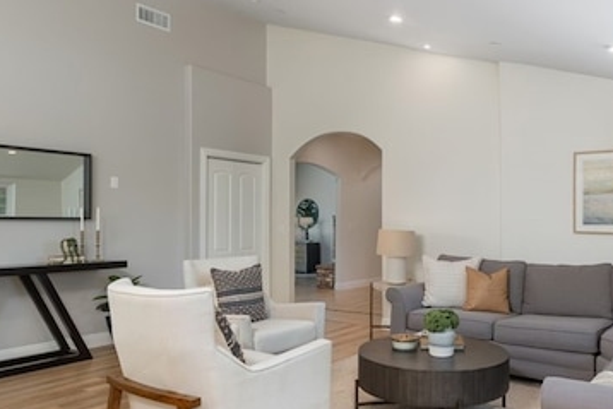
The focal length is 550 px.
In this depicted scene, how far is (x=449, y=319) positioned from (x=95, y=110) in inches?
154

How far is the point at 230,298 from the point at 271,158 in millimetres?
3517

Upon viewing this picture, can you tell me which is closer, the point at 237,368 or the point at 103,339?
the point at 237,368

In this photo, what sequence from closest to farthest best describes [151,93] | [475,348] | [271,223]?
[475,348] → [151,93] → [271,223]

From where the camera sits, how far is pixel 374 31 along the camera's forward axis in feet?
19.0

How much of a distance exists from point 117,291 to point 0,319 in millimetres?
3062

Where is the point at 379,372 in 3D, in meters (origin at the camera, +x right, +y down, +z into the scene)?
(0.42, 0.95, 3.07)

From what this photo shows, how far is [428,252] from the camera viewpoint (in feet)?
20.1

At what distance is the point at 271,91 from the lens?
7.18 meters

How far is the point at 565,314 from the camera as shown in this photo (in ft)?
14.1

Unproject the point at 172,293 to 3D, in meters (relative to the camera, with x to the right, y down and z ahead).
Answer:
(-0.50, 0.34, 2.16)

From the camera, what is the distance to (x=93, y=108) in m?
5.45

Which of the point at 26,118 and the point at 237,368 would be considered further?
the point at 26,118

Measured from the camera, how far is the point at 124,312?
7.67ft

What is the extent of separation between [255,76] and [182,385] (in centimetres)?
529

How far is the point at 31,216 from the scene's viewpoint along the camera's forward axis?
4.99m

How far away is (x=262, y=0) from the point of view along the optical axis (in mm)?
5811

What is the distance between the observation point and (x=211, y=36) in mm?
6488

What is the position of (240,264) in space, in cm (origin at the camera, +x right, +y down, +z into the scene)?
(-47, 44, 412)

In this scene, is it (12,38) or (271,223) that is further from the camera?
(271,223)

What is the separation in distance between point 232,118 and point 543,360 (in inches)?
172

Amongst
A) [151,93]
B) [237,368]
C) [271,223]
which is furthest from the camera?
[271,223]

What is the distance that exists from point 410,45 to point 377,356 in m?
3.90
